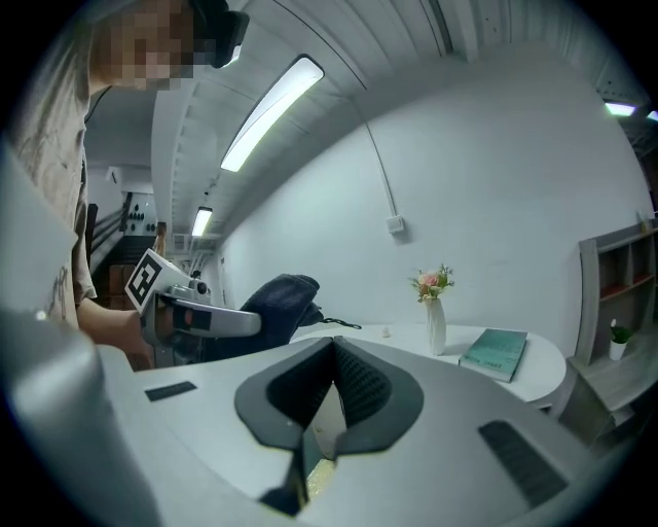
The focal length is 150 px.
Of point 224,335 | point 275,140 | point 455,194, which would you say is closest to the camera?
point 224,335

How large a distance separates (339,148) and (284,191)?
0.742m

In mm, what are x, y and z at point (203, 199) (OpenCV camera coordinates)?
(-2093, -1024, 1977)

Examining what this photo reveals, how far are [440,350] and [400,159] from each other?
101.7 cm

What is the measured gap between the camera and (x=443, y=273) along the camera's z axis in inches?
16.70

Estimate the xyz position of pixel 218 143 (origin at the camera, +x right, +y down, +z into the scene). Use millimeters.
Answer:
(-1211, -1258, 1183)

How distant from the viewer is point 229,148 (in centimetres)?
96.2

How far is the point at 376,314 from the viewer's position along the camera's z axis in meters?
0.943

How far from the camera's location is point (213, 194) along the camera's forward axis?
76.77 inches

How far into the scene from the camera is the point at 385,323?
90.8 centimetres

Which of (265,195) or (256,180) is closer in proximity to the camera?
(265,195)

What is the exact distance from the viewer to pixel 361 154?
97.1 centimetres

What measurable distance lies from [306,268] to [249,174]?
1.623 metres

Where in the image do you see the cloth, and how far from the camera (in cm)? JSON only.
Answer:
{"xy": [273, 304], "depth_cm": 16.2}

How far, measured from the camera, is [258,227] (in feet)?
6.189

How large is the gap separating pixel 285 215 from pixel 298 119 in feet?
3.197

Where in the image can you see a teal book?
(496, 354)

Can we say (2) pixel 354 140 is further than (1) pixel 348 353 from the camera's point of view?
Yes

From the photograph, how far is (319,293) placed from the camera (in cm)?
123.8
